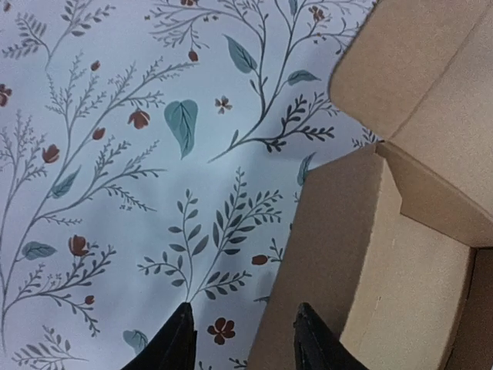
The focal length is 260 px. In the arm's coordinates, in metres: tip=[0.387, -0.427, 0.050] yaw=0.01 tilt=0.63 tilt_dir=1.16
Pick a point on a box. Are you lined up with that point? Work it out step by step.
Box: at (411, 237)
Where the gripper would land if lowered straight down: (220, 286)
Error right in the picture ≈ 0.152 m
Error up in the picture ≈ 0.019 m
Picture right, in the arm's axes = (cos(yaw), sin(yaw)) = (cos(0.01), sin(0.01)) = (1.000, 0.010)
Picture up, in the arm's axes = (-sin(yaw), cos(yaw)) = (-0.010, 1.000)
Move = error right × picture right + error up × picture up = 0.152 × (1.000, 0.010) + 0.019 × (-0.010, 1.000) = (0.152, 0.021) m
Target = tip + move = (0.387, -0.427) + (0.152, 0.021) = (0.539, -0.406) m
Length of the move = √(0.152² + 0.021²) = 0.153 m
Lined up (within 0.02 m)? 0.153 ≥ 0.02, so no
